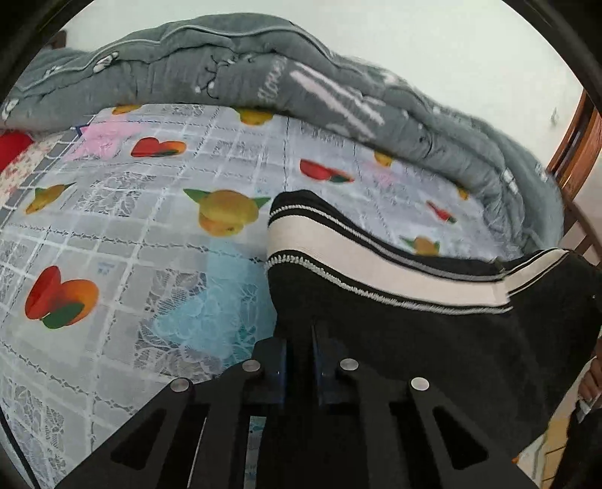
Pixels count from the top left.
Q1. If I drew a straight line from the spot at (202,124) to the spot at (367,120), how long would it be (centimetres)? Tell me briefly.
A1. Roughly 26.4 cm in a straight line.

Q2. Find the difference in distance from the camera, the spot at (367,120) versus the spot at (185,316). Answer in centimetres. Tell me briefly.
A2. Close to 19.2 cm.

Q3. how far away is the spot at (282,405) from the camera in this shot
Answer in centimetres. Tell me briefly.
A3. Roughly 6.2 cm.

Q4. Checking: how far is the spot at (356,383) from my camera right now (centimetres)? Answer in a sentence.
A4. I'd say 6.7 cm.

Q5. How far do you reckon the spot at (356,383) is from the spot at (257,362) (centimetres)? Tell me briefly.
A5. roughly 3.6 cm

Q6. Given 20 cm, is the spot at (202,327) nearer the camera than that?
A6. Yep.

